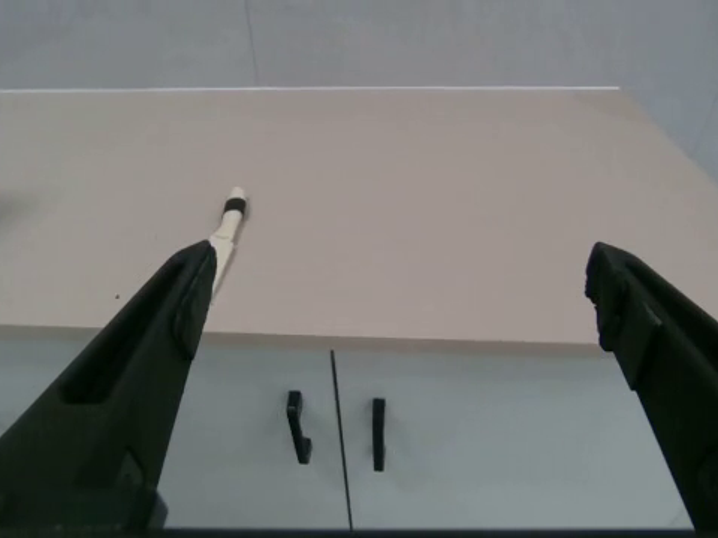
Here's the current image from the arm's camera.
What's the 3D distance the spot at pixel <558, 290> to the spot at pixel <524, 344> in centimeters?
Answer: Roughly 6.4 cm in a straight line.
What's the distance from my viewpoint to the spot at pixel <623, 160> in centimeters?
Answer: Roughly 57.7 cm from the viewpoint.
Measured from the camera, is the spot at pixel <63, 36> farther than the spot at pixel <422, 419>? (Y/N)
Answer: Y
The spot at pixel <103, 44> or the spot at pixel <524, 344>, which one's closer?
Answer: The spot at pixel <524, 344> sits closer.
Say how far the spot at pixel <422, 419> is from the spot at pixel <623, 160>. In centimeters, please.
Answer: About 39.0 cm apart.
The spot at pixel <558, 290> and the spot at pixel <267, 35>: which is further from the camera?
Answer: That would be the spot at pixel <267, 35>.
Q: distance between the spot at pixel <103, 44> and the spot at pixel <267, 35> in centimeters?
Answer: 30.4 cm
